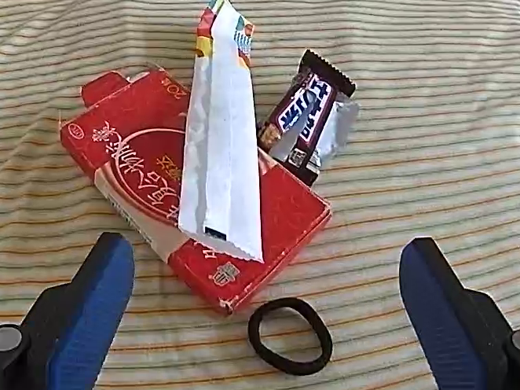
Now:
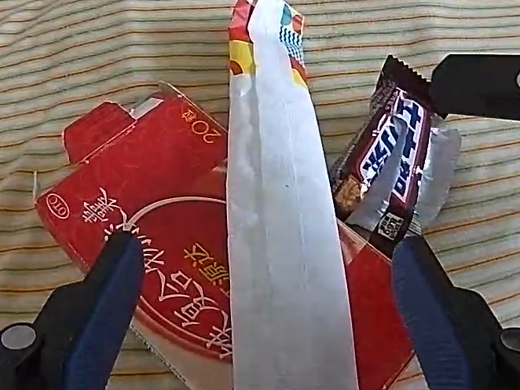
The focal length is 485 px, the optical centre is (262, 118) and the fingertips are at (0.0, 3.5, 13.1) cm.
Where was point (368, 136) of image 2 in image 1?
[286, 100]
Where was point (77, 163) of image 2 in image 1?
[90, 106]
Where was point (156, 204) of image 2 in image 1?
[141, 132]
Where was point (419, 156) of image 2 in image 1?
[322, 116]
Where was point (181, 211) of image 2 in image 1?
[156, 136]
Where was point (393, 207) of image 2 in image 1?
[299, 145]
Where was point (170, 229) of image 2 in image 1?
[148, 147]
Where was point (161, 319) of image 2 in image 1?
[139, 199]
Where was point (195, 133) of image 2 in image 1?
[169, 92]
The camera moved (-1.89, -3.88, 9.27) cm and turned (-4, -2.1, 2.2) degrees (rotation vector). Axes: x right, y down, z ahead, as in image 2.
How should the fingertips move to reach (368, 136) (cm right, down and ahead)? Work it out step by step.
In image 1: (286, 100)
Lens distortion: small
With the camera's turn undone = (286, 100) rotated by (4, 2.1, -2.2) degrees = (303, 65)
Disparity in y = 65 − 136 = -71 px
Pixels from centre = 65 − 118 = -53 px
Depth = (focal length × move down − pixels from centre × move ahead) / disparity = (485 × (-3.88) − (-53) × 9.27) / (-71) = (-1881.8 − (-491.31)) / (-71) = -1390.49 / (-71) = 19.6 cm
Right of the camera = (x − centre x) × depth / focal length = (368 − 262) × 19.6 / 485 = 4.3 cm
Down from the camera = (y − centre y) × depth / focal length = (136 − 118) × 19.6 / 485 = 0.7 cm
Offset = (right, down, depth) − fingertips = (4.3, 0.7, 19.6) − (0.0, 3.5, 13.1) = (4.3, -2.8, 6.5) cm
Between the fingers? no
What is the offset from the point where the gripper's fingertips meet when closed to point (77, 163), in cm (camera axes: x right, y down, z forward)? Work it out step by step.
In image 1: (90, 106)
Lens distortion: noticeable, but triangulation still works here
With the camera's turn undone = (90, 106) rotated by (4, 2.1, -2.2) degrees = (108, 79)
Disparity in y = 79 − 163 = -84 px
Pixels from centre = 79 − 118 = -39 px
Depth = (focal length × move down − pixels from centre × move ahead) / disparity = (485 × (-3.88) − (-39) × 9.27) / (-84) = (-1881.8 − (-361.53)) / (-84) = -1520.27 / (-84) = 18.1 cm
Right of the camera ≈ -7.3 cm
Down from the camera ≈ 1.7 cm
Offset = (right, down, depth) − fingertips = (-7.3, 1.7, 18.1) − (0.0, 3.5, 13.1) = (-7.3, -1.8, 5.0) cm
Between the fingers? no
